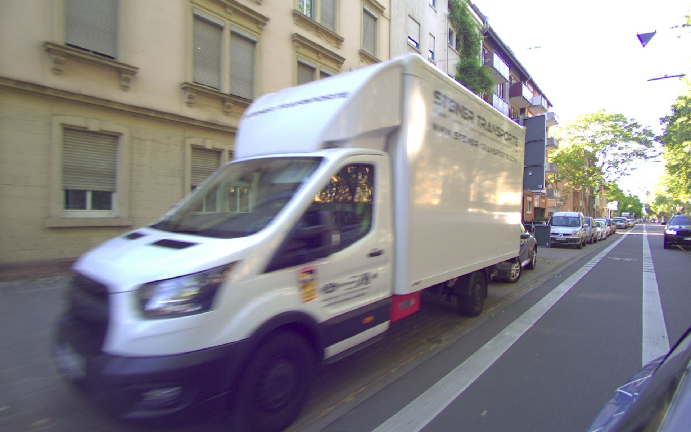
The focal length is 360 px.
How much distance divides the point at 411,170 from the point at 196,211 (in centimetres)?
216

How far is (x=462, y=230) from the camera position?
465 centimetres

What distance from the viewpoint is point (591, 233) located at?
20.5 metres

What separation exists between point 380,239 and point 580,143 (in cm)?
6001

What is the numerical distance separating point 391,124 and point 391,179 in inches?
21.0

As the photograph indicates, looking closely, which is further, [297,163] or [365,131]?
[365,131]

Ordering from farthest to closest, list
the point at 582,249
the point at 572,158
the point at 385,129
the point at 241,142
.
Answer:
1. the point at 572,158
2. the point at 582,249
3. the point at 241,142
4. the point at 385,129

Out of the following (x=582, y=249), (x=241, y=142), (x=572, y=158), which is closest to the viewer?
(x=241, y=142)

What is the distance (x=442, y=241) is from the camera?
423cm

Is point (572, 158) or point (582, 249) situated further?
point (572, 158)

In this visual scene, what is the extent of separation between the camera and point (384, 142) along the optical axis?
376 cm

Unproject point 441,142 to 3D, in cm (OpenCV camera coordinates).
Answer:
(116, -77, 412)

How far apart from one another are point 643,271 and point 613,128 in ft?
175

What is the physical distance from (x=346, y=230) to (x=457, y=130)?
1.96 metres

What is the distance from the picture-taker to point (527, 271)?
9.30 metres

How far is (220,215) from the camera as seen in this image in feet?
9.46

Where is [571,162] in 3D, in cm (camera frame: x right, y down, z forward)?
(3353, -693, 5191)

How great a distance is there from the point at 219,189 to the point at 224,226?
1019 millimetres

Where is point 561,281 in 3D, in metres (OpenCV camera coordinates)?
(5.05, 1.54, 8.16)

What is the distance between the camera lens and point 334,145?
3256mm

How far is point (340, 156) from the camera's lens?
3084 millimetres

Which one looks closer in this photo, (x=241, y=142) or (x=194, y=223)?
(x=194, y=223)

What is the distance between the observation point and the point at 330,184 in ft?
9.66
